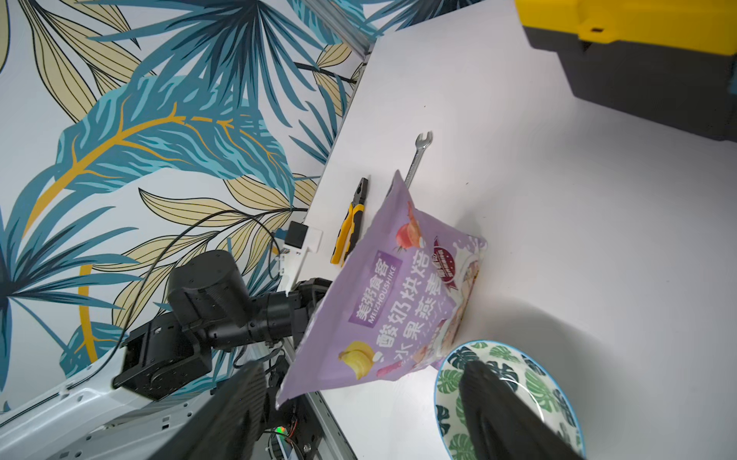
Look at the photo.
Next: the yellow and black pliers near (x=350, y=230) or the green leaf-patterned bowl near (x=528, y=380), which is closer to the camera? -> green leaf-patterned bowl
